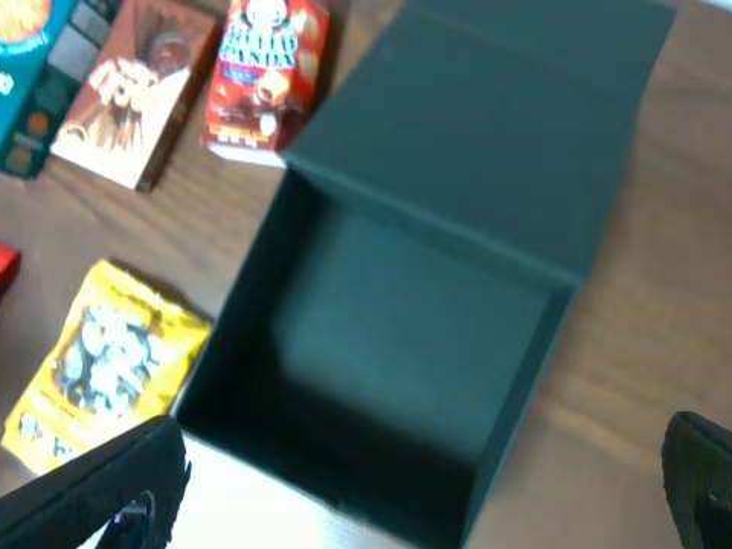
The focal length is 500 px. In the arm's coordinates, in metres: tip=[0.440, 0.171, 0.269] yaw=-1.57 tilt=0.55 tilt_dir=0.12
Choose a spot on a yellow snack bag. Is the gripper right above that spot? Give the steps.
Yellow snack bag: at (104, 386)
Where the gripper would land: (444, 363)
Offset right in the image: about -0.251 m
Offset up in the image: about -0.020 m
Image right, in the arm's axes = (cos(yaw), sin(yaw)) = (cos(-1.57), sin(-1.57)) = (0.001, -1.000)
Image up, in the arm's axes = (-sin(yaw), cos(yaw)) = (1.000, 0.001)
Move = offset right * image right + offset up * image up = -0.251 * (0.001, -1.000) + (-0.020) * (1.000, 0.001) = (-0.020, 0.251) m
Target = tip + move = (0.440, 0.171) + (-0.020, 0.251) = (0.420, 0.422) m
Distance to move = sqrt((-0.020)^2 + 0.251^2) = 0.252 m
Lined up (within 0.02 m)? 0.252 >= 0.02, so no
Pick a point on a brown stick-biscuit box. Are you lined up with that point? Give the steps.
Brown stick-biscuit box: at (124, 122)
Where the gripper would land: (444, 363)
Offset right in the image: about -0.249 m
Offset up in the image: about 0.182 m
Image right, in the arm's axes = (cos(yaw), sin(yaw)) = (cos(-1.57), sin(-1.57)) = (0.001, -1.000)
Image up, in the arm's axes = (-sin(yaw), cos(yaw)) = (1.000, 0.001)
Move = offset right * image right + offset up * image up = -0.249 * (0.001, -1.000) + 0.182 * (1.000, 0.001) = (0.182, 0.249) m
Target = tip + move = (0.440, 0.171) + (0.182, 0.249) = (0.622, 0.420) m
Distance to move = sqrt(0.182^2 + 0.249^2) = 0.308 m
Lined up (within 0.02 m)? 0.308 >= 0.02, so no
